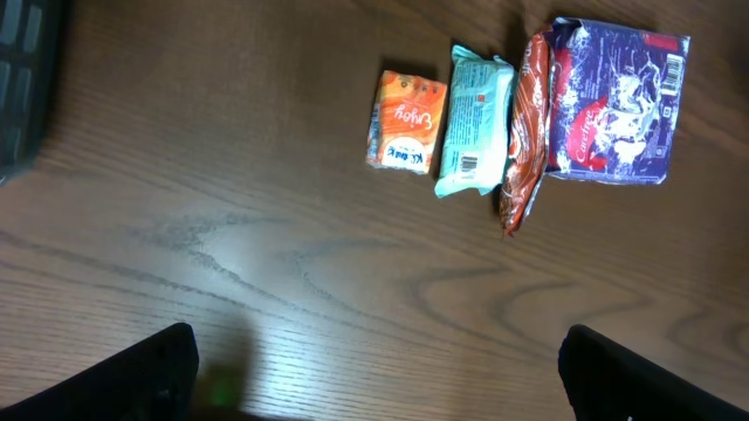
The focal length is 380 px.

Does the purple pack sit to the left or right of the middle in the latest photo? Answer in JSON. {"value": "right"}
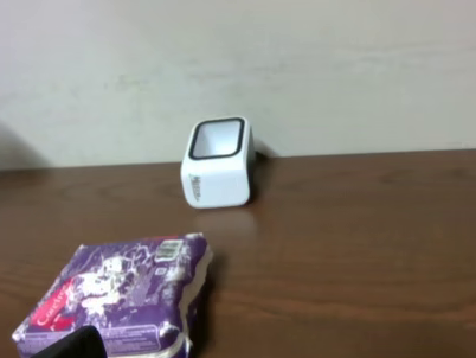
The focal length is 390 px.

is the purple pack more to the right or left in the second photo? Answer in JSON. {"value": "left"}
